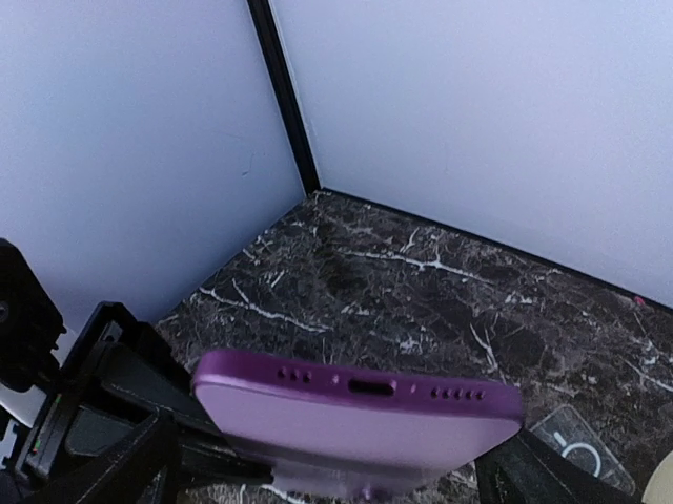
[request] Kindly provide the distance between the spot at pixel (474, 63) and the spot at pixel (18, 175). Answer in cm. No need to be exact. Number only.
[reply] 70
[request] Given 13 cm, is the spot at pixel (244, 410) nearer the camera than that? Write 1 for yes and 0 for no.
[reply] 1
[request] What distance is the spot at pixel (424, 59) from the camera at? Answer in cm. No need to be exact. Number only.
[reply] 49
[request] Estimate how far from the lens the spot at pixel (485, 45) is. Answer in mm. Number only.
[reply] 408
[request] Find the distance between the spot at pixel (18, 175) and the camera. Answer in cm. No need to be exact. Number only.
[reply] 40
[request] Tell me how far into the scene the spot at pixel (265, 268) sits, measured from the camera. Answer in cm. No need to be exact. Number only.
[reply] 66
